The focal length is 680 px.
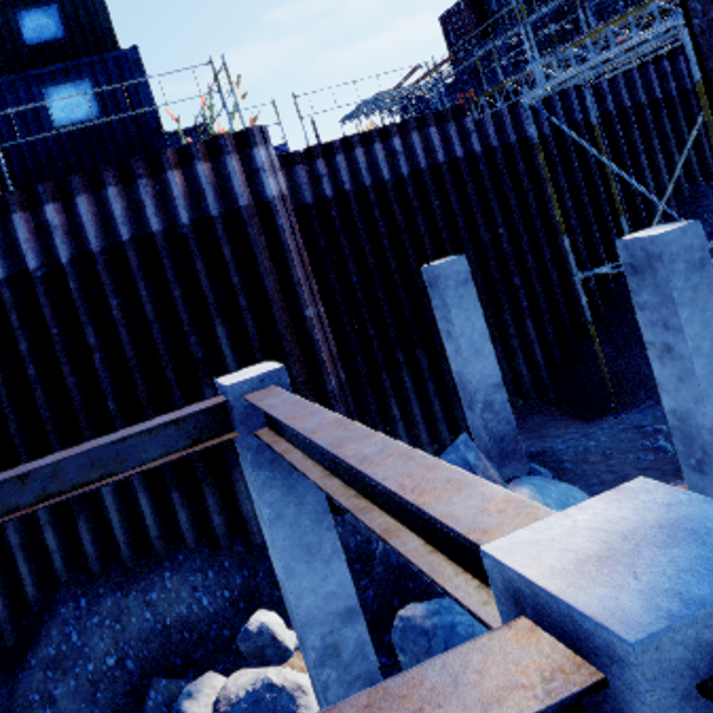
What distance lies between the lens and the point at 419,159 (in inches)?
641

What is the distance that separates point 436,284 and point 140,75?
703 centimetres

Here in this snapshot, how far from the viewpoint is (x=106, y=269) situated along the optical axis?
1013 cm

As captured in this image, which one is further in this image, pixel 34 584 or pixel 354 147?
pixel 354 147

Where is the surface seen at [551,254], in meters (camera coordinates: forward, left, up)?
(17.91, -4.76, 2.68)

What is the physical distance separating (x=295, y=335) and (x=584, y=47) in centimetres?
874

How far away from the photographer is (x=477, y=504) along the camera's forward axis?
2.86 metres

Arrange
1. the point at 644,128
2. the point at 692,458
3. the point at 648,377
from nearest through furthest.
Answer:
the point at 692,458, the point at 648,377, the point at 644,128

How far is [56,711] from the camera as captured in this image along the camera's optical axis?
354 inches

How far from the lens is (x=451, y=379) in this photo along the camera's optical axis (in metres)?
17.0

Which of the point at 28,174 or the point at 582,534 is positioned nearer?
the point at 582,534

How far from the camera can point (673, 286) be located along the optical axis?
803 cm

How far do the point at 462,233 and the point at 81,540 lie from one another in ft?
36.4

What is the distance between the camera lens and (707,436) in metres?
8.42

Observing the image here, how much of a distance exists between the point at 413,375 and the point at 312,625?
1037cm

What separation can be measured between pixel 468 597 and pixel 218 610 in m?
8.42

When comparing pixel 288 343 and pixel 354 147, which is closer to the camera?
pixel 288 343

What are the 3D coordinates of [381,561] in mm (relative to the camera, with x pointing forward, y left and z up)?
(10135, -273, -2840)

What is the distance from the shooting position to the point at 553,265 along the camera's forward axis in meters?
17.9

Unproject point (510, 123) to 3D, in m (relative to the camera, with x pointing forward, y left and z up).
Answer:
(17.23, -3.75, 5.90)

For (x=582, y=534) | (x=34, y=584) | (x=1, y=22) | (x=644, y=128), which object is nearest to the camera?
(x=582, y=534)

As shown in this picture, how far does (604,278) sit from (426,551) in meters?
16.4

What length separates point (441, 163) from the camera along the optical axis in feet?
54.1
